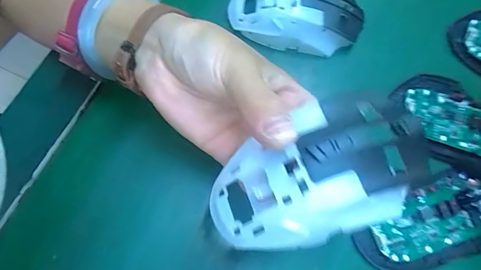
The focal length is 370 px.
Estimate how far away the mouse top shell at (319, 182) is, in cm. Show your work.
Edge pixels: (209, 210), (421, 134)
True size ≈ 11.6 cm
Size in pixels = √((421 − 209)² + (210 − 134)²) = 225 px
Distance = focal length × true size ÷ size in pixels = 370 × 11.6 ÷ 225 = 19.1 cm
